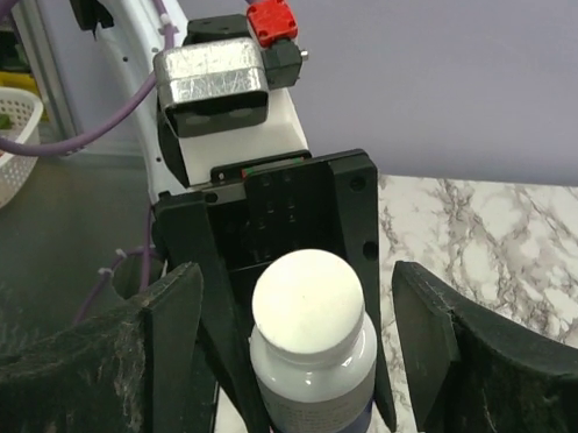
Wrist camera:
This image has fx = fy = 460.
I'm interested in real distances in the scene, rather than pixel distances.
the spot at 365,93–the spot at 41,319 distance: 55.4 cm
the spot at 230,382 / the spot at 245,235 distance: 7.2 cm
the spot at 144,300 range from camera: 10.9 cm
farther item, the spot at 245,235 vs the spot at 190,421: the spot at 190,421
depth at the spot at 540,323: 58.0 cm
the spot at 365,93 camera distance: 73.5 cm
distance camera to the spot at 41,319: 55.0 cm
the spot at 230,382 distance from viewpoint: 20.1 cm
